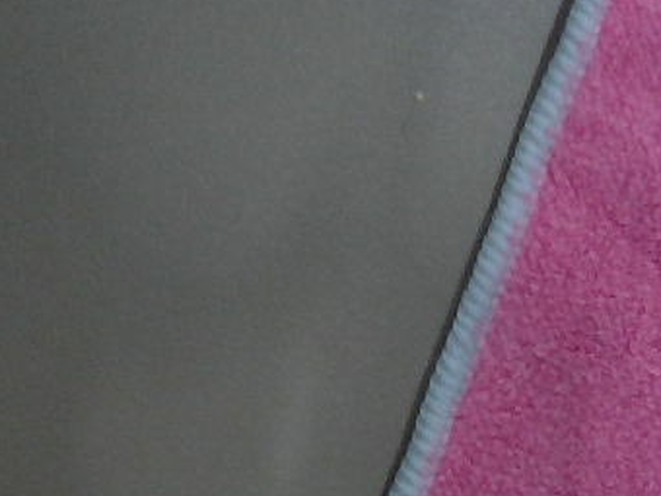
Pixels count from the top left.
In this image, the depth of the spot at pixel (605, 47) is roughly 162 millimetres.
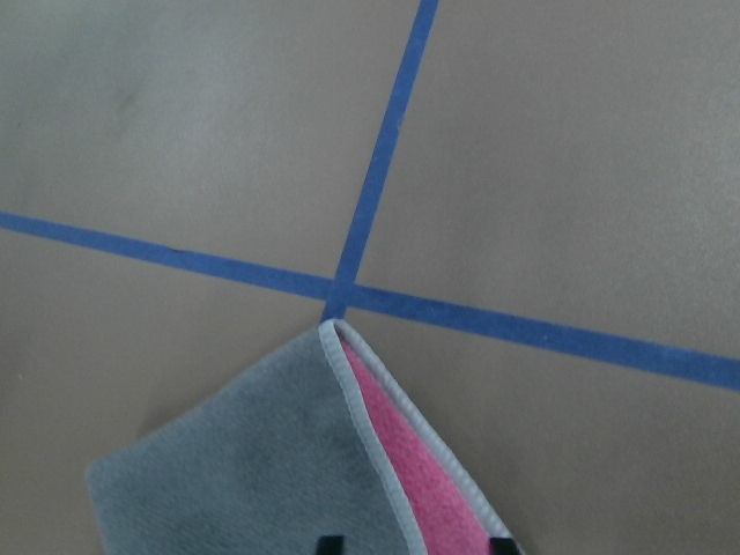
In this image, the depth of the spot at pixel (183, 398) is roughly 237 millimetres.
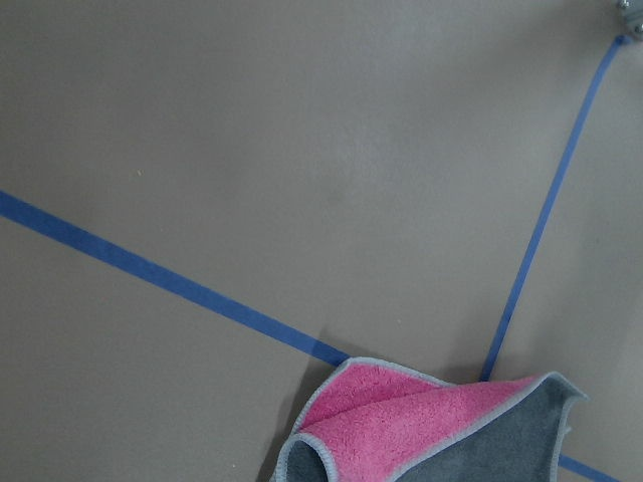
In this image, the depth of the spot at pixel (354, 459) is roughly 277 millimetres.
